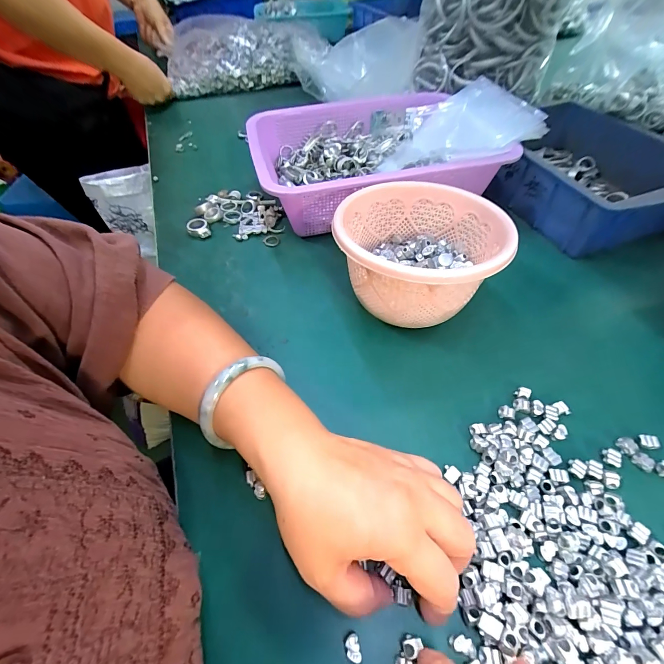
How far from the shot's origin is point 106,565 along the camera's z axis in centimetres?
14.5

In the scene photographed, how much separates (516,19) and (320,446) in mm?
616

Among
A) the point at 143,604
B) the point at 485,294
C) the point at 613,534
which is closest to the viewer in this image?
the point at 143,604

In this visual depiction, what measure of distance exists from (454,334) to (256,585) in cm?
24.8

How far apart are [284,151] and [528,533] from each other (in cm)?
50.6

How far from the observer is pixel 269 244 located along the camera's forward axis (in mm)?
414

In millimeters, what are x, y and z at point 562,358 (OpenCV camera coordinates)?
(208, 23, 302)

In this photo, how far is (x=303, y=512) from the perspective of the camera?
17.6cm

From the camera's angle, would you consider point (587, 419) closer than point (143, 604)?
No

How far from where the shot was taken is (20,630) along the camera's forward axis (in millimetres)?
117

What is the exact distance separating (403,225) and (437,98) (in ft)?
0.918

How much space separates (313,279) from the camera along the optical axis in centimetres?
37.3

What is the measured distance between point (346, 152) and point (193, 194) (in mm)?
228

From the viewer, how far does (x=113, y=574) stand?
0.146 meters

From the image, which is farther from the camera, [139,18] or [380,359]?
[139,18]

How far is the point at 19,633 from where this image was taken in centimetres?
11.6

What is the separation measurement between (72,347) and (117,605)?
153mm

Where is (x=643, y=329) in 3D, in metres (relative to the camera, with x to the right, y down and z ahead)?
(0.295, -0.002, 0.318)

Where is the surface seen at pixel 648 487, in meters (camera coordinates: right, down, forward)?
(0.219, 0.108, 0.232)

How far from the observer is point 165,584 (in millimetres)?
166

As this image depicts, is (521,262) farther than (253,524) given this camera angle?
Yes

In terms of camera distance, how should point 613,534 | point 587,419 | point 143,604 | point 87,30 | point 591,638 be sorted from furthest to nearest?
point 87,30 > point 587,419 > point 613,534 > point 591,638 > point 143,604

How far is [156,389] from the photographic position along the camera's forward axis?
246 mm
